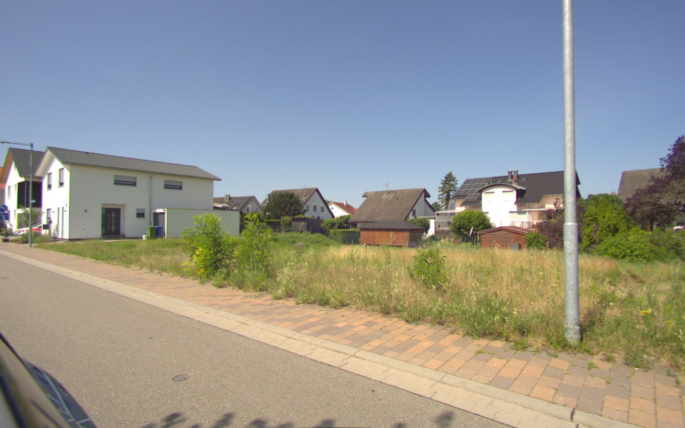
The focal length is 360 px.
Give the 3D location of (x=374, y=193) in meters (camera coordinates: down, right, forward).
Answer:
(-3.76, 7.42, 71.67)

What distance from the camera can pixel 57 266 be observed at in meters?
12.7

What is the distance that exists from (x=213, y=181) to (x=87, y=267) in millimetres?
23802

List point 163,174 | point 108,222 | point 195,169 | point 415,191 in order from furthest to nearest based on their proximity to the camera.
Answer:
point 415,191 > point 195,169 > point 163,174 > point 108,222

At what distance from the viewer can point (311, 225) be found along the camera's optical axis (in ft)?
140

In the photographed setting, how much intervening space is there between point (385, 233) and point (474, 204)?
20.1 metres

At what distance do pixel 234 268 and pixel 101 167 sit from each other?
24.9m

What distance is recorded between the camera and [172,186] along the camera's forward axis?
32847 mm

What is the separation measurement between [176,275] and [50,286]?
2.75 m

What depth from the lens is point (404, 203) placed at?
63.4m

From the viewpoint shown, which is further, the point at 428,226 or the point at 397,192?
the point at 397,192

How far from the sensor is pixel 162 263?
12353 millimetres

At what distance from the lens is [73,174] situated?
26.9 metres

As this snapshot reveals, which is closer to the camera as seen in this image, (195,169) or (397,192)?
(195,169)

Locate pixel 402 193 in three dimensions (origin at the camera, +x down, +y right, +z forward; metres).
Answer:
(-3.59, 12.29, 66.96)

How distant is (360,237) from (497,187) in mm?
21434

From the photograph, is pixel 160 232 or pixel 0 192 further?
pixel 0 192

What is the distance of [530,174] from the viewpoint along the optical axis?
53.7 meters

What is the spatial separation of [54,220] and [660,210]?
1887 inches

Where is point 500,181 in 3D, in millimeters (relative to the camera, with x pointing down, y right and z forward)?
(-4859, 25572, 55738)

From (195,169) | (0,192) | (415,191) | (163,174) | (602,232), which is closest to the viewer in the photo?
(602,232)

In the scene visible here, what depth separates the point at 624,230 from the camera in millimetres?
25592

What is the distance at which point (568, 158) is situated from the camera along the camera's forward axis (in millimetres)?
3910
